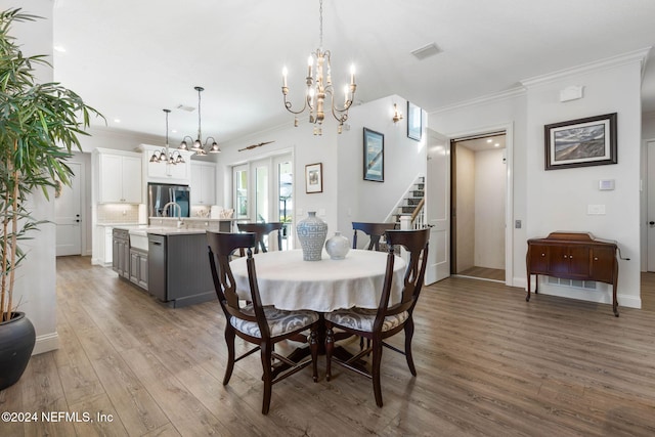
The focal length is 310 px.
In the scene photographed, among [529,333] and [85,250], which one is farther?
[85,250]

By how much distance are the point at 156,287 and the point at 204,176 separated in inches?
196

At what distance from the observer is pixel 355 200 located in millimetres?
5250

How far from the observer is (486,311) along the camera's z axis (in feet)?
10.7

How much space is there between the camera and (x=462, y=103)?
466 centimetres

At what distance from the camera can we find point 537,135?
3904 millimetres

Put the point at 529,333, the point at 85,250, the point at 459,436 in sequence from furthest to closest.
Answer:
the point at 85,250 → the point at 529,333 → the point at 459,436

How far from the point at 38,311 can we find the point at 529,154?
5.31 meters

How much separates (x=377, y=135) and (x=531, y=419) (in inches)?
190

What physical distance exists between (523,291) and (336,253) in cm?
322

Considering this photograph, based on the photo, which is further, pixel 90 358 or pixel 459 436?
pixel 90 358

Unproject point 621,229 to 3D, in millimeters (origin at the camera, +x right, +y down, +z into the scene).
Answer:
(3230, 124, 3371)

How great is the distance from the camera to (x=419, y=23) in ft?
8.96

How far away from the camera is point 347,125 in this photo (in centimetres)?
503

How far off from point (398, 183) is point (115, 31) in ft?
16.2

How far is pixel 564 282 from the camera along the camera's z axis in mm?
3764

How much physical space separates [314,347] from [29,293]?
217 centimetres

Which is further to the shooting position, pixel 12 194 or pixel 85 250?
pixel 85 250

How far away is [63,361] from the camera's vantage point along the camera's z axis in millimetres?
2209

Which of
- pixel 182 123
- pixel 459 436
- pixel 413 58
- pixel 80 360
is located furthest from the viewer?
pixel 182 123

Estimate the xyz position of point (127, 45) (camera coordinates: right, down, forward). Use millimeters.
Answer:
(-2058, -1779, 3158)

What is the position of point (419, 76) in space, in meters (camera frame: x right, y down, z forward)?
(1.14, -1.76, 3.81)

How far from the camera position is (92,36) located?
2988mm
